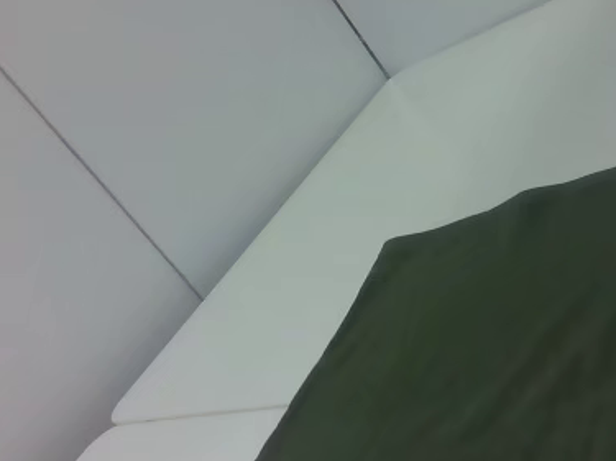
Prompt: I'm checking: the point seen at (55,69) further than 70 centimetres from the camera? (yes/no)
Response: Yes

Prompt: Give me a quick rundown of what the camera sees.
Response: A dark green, fabric-like item covers the lower right, against a smooth white surface. Pale grey panels split by thin dark lines fill the upper left, and the whole view is tilted.

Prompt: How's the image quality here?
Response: Soft and slightly blurry, with dim lighting.

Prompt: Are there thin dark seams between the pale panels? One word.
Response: Yes

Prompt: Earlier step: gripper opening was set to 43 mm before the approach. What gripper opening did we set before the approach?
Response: The gripper opening was set to 43 mm.

